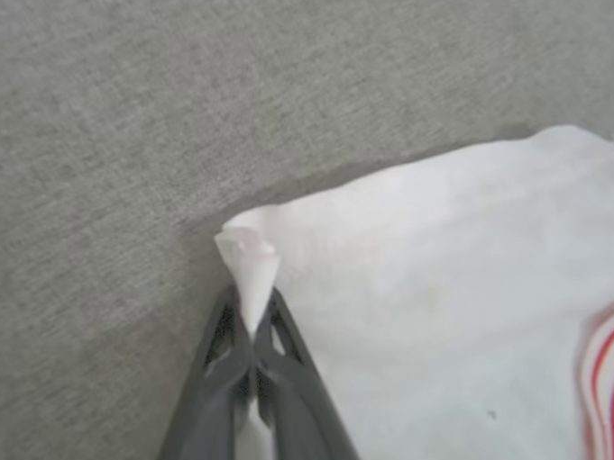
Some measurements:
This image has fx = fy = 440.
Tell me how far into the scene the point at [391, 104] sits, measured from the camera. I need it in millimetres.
That's 150 mm.
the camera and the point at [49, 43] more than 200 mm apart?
no
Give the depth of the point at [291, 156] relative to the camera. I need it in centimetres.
13.2 cm, roughly.
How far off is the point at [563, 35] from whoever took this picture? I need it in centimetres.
Roughly 19.2 cm from the viewpoint.
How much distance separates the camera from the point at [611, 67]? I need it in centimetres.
Depth: 20.2 cm.
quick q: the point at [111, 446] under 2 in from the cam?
no
